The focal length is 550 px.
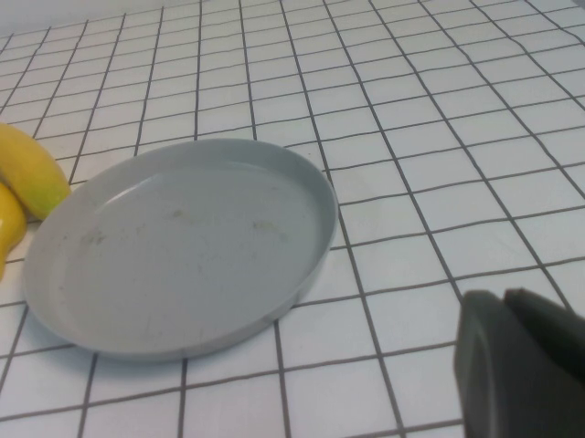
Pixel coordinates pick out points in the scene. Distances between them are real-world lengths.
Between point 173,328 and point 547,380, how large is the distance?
0.786 ft

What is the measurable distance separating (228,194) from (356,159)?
0.315 feet

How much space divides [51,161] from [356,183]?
0.719ft

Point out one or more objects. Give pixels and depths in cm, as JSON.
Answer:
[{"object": "long curved yellow bananas", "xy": [23, 182], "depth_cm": 38.6}]

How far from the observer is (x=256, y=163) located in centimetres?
39.8

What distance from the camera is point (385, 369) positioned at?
265mm

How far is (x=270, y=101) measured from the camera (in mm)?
482

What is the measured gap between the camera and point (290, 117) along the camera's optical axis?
0.457 m

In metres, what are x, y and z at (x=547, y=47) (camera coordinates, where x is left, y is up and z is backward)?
(-0.222, 0.159, -0.485)

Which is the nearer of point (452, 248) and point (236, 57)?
point (452, 248)

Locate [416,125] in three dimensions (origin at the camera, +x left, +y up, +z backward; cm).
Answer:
(-9.5, 8.0, -42.2)

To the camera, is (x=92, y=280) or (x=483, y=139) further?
(x=483, y=139)

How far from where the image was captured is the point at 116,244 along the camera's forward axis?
36.0 cm

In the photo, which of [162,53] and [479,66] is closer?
[479,66]

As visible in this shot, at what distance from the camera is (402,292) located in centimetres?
29.9

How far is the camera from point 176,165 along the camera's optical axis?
410 millimetres

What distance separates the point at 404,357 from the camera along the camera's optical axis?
26.8 centimetres

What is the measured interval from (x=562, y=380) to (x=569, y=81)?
417 mm
